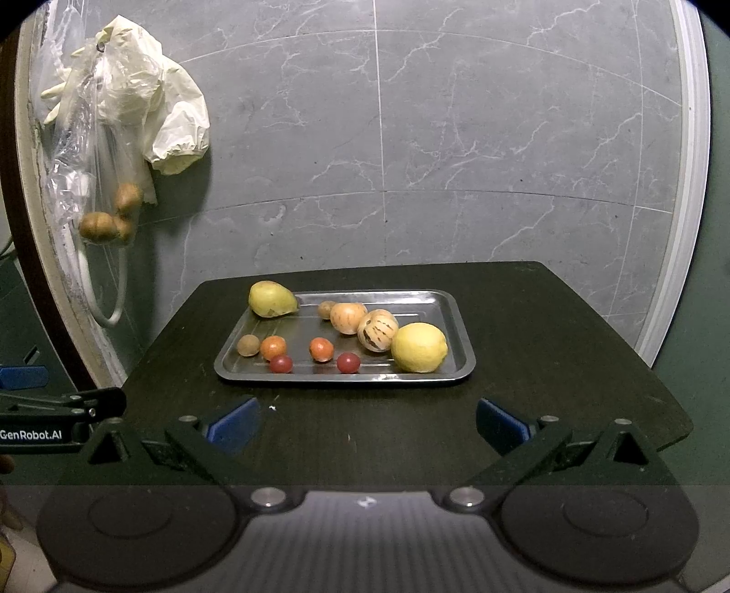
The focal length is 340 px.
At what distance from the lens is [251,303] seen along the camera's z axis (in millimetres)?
445

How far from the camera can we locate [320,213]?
0.56 m

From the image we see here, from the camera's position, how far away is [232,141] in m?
0.49

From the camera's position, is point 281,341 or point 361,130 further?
point 361,130

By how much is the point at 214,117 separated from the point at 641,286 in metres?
0.98

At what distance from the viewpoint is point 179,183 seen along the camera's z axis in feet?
1.70

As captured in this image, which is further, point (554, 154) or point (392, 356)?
point (554, 154)

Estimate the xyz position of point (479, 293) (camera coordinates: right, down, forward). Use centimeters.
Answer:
(16.5, -5.0, 51.0)

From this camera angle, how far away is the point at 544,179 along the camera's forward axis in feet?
1.81

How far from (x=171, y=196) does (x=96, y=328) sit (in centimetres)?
31.8

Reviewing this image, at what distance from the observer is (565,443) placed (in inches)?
3.09

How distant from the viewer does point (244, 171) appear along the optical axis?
1.703 ft

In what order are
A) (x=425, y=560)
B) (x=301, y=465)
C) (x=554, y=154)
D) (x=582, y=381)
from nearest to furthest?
1. (x=425, y=560)
2. (x=301, y=465)
3. (x=582, y=381)
4. (x=554, y=154)

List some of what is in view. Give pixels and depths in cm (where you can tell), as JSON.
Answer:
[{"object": "dark table", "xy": [548, 342], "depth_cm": 39.3}, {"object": "steel tray", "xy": [450, 307], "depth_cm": 43.3}, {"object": "clear plastic bag", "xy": [77, 151]}, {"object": "green pear", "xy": [271, 299], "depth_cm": 43.8}, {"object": "lemon", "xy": [418, 347], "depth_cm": 32.9}]

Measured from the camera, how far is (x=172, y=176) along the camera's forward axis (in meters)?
0.51

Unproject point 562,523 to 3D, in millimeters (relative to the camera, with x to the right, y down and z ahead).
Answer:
(31, 32, 43)

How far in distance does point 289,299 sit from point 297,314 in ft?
0.08

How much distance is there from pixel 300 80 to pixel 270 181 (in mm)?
189
